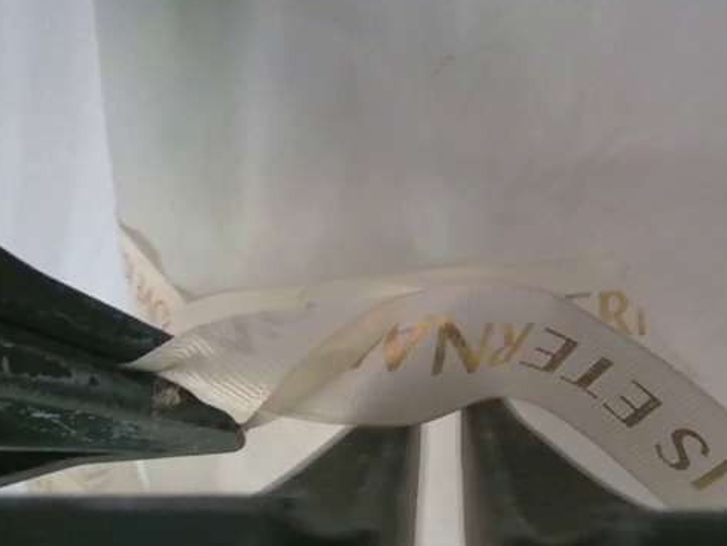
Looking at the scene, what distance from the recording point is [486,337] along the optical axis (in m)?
0.137

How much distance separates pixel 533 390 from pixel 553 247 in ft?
0.111

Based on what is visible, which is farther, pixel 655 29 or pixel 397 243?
pixel 397 243

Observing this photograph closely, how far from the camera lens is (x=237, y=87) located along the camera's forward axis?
8.53 inches

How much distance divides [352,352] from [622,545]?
0.103 m

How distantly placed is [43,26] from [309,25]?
12.19 inches

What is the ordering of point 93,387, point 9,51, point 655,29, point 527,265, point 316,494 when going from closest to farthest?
point 316,494 < point 93,387 < point 655,29 < point 527,265 < point 9,51

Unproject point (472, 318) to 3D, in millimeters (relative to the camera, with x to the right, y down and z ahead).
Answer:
(24, 10, 140)

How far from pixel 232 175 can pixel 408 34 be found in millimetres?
82

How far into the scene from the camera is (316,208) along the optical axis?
0.640ft

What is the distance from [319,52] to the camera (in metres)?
0.188

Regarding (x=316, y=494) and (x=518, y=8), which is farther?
(x=518, y=8)

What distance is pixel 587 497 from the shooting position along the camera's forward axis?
0.072 meters

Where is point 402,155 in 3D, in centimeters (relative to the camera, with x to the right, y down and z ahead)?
(1.1, -3.0, 17.2)

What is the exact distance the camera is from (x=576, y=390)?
129 mm

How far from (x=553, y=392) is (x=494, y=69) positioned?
75 millimetres

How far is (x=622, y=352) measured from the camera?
12.8cm

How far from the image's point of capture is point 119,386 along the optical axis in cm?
10.7

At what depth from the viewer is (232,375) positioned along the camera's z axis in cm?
11.8

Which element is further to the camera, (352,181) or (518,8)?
(352,181)

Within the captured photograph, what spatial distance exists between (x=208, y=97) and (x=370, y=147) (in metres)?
0.077

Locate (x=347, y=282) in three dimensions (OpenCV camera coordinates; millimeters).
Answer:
(-4, 3, 190)

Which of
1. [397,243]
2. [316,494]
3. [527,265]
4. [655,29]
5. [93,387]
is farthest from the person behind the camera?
[397,243]
